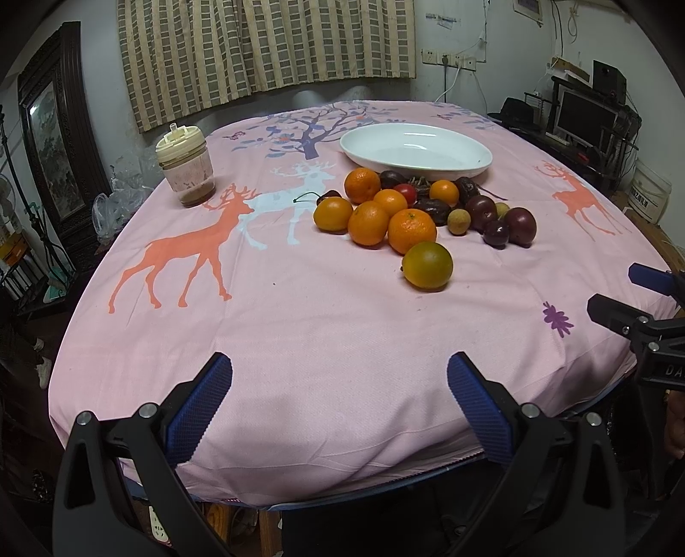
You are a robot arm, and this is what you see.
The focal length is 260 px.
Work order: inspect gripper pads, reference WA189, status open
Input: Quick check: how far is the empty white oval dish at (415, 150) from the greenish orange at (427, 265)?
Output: about 32.8cm
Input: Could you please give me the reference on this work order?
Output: WA189
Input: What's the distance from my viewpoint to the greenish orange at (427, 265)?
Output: about 19.0cm
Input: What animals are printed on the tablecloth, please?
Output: Deer with antlers
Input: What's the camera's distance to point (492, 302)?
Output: about 17.5cm
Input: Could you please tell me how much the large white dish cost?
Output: I'm sorry, but the photo doesn't show what the dish cost.
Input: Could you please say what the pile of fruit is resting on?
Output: The pink tablecloth
